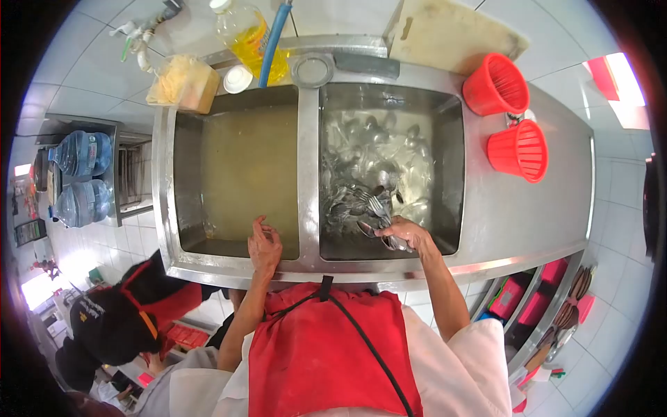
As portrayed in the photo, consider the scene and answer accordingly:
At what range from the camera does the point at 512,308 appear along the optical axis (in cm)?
111.6

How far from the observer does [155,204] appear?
491 mm

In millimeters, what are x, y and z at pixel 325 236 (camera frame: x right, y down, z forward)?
(-26, 88, 660)

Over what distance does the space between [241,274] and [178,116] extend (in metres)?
0.520

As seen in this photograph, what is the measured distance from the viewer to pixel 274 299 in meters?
0.497

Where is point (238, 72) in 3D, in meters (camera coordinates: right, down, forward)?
(-0.249, -0.355, 0.432)

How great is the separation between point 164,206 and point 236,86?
0.414 m

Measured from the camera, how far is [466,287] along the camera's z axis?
4.790ft

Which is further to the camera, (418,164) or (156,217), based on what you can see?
(418,164)

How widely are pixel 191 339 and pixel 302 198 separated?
1.621 m

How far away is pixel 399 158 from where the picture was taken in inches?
27.37

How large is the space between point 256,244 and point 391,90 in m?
0.634

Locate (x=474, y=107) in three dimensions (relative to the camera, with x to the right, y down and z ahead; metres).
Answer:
(0.386, -0.276, 0.440)

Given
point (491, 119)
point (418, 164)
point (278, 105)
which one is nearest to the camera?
point (491, 119)

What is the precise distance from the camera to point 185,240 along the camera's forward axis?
55.8 cm

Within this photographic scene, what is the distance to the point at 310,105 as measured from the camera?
47.4 cm

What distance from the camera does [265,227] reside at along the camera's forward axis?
1.817 ft

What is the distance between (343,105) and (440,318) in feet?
2.230

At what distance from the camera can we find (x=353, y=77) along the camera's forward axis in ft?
1.551

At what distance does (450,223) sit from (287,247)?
53.0 centimetres

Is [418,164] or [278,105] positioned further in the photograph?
[418,164]

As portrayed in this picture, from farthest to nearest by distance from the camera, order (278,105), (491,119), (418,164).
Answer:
(418,164), (278,105), (491,119)
